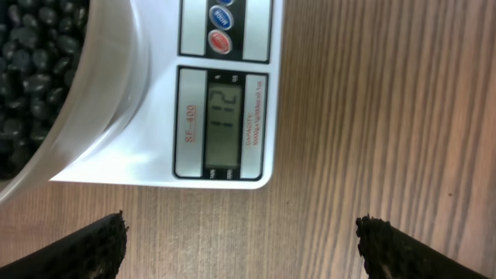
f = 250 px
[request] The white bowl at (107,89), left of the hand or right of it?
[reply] left
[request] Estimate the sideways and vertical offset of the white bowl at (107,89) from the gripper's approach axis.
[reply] 4.9 cm left / 4.9 cm up
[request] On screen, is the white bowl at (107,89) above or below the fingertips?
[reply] above
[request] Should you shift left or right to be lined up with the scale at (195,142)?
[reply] left
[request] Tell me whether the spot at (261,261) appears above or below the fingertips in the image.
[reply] below
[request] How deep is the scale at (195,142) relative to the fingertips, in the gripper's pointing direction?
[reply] 6.6 cm
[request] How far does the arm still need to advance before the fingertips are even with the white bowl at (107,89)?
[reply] 1.6 cm
